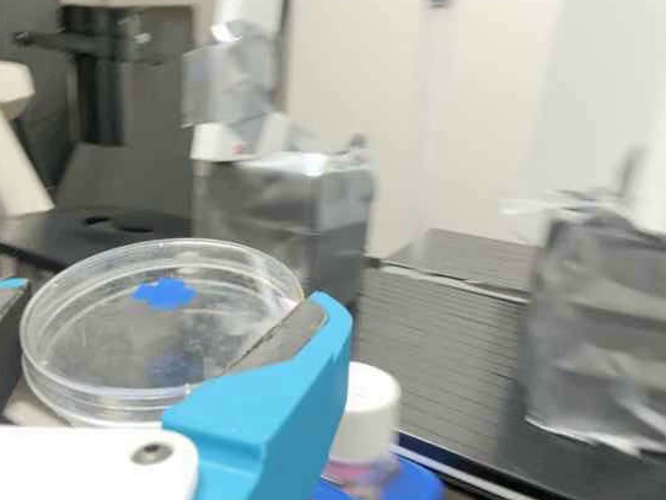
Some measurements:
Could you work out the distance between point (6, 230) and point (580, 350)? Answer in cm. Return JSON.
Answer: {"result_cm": 45.2}
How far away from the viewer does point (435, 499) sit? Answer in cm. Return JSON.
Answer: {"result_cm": 24.5}
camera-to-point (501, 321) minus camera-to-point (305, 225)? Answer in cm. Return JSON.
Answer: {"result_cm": 9.6}
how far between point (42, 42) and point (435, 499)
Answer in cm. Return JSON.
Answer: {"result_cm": 41.2}
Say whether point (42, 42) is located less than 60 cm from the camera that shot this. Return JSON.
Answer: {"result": true}
